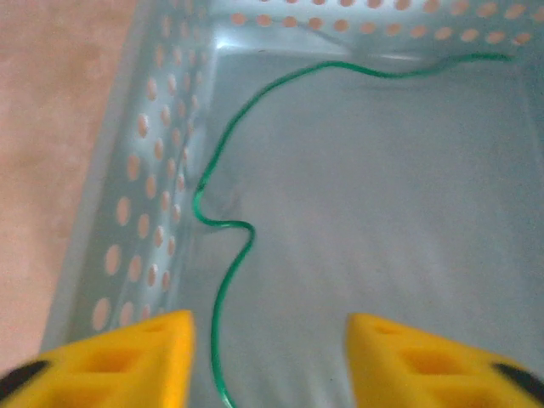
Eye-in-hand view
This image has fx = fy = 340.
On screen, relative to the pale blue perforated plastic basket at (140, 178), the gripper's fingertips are lower.
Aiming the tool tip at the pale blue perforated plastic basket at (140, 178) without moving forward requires 4 centimeters left and 3 centimeters up.
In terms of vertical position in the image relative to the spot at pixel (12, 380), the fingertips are further up.
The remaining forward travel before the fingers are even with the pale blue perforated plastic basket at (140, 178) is 3 centimeters.
